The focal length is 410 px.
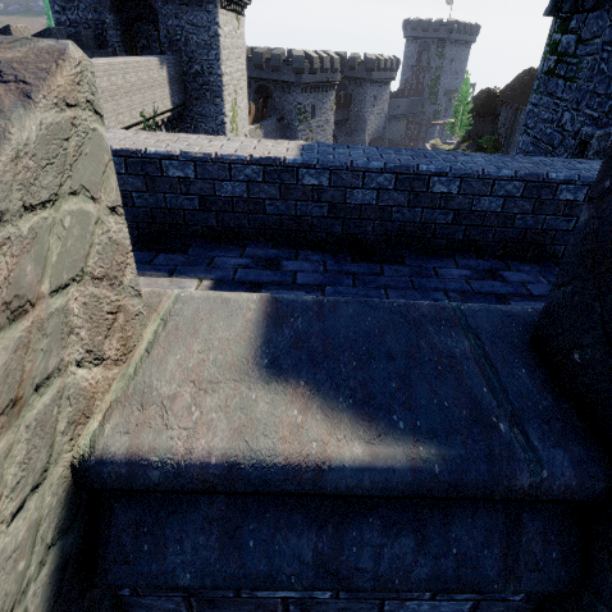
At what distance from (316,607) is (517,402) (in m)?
1.12

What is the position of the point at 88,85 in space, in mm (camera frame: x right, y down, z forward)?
(-627, -642, 1243)

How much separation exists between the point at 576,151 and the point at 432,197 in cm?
635

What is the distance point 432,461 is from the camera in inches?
47.8

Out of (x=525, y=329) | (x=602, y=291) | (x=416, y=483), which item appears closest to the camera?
(x=416, y=483)

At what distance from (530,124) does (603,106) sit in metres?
3.08

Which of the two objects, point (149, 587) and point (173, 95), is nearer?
point (149, 587)

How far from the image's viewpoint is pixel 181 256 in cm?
470

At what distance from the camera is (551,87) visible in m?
10.2

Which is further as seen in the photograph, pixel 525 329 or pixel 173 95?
pixel 173 95

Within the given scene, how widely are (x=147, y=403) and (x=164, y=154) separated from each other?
155 inches

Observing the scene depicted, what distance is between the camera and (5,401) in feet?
3.15

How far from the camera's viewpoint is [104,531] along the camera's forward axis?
1.34 metres

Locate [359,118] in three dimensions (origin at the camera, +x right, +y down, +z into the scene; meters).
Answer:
(8.82, -30.36, 66.43)

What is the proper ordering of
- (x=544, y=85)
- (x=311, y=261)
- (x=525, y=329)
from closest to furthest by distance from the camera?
(x=525, y=329)
(x=311, y=261)
(x=544, y=85)

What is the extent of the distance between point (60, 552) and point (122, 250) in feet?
3.09

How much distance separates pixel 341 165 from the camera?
4587mm

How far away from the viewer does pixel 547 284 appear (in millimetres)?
4418

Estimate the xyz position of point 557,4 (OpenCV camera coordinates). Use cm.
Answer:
(638, -762, 1008)

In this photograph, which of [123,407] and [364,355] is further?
[364,355]

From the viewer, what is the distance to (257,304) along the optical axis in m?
1.92

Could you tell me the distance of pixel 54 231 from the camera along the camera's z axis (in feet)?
3.64

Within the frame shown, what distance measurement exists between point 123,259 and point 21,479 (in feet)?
2.49
